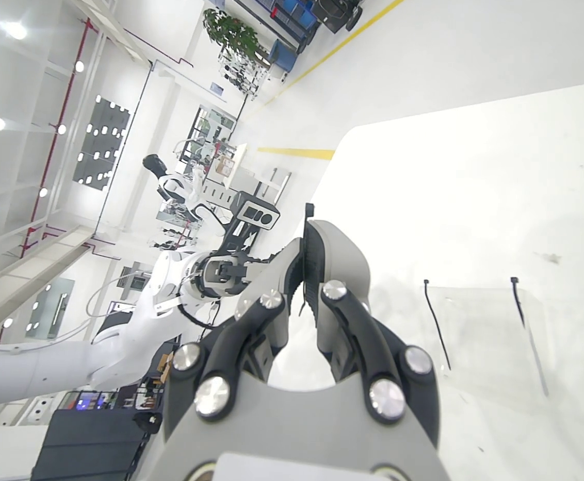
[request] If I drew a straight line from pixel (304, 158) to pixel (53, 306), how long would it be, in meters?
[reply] around 6.15 meters
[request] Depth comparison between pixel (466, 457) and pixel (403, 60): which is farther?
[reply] pixel (403, 60)
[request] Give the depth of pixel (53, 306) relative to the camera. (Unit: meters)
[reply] around 5.12 meters
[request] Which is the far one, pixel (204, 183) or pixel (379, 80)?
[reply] pixel (204, 183)
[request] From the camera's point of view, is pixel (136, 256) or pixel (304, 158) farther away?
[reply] pixel (136, 256)
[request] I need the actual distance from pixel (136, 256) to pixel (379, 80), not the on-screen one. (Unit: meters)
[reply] around 6.41 meters
